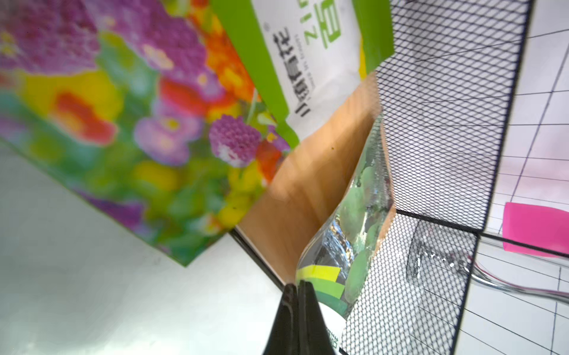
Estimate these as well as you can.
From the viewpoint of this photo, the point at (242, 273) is 4 in away.
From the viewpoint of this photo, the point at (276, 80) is 3 in away.
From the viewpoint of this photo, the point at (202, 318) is 4 in away.
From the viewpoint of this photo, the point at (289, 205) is 5 in away.
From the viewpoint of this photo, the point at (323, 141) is 5 in away.
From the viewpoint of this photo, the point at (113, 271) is 3 in away.
